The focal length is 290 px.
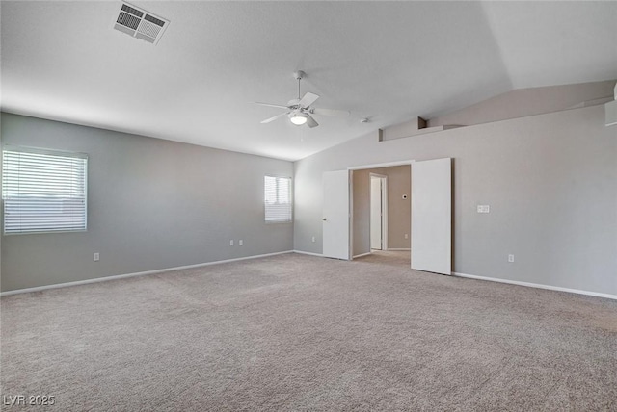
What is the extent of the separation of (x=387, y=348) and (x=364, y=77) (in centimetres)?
333

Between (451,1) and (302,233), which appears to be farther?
(302,233)

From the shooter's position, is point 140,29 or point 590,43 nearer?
point 140,29

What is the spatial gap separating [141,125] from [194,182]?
1.54 meters

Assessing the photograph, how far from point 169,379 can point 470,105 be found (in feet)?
19.4

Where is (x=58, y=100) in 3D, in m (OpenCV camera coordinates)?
(-3.25, -1.37, 3.77)

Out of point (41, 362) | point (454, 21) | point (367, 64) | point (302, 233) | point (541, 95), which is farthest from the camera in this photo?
point (302, 233)

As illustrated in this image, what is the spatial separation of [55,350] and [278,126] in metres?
4.32

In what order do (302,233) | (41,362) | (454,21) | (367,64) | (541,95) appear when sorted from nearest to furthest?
(41,362) → (454,21) → (367,64) → (541,95) → (302,233)

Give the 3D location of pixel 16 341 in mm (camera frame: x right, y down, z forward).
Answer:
(-2706, 1257, 2688)

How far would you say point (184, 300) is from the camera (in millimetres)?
3867

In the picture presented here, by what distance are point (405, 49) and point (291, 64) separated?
135 centimetres

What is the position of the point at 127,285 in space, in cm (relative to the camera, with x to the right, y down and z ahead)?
(-289, 127, 463)

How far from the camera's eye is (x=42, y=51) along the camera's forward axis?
2795mm

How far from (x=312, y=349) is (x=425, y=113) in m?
4.81

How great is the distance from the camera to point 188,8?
97.4 inches

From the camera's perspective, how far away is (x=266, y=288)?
444 cm

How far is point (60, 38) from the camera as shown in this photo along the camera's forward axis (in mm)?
2662

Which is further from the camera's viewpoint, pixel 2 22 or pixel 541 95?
pixel 541 95

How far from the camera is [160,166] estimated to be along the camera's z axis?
559cm

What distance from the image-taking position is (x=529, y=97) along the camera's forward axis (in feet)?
15.5

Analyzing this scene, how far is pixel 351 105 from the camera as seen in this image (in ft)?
15.9

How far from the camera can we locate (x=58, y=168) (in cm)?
451
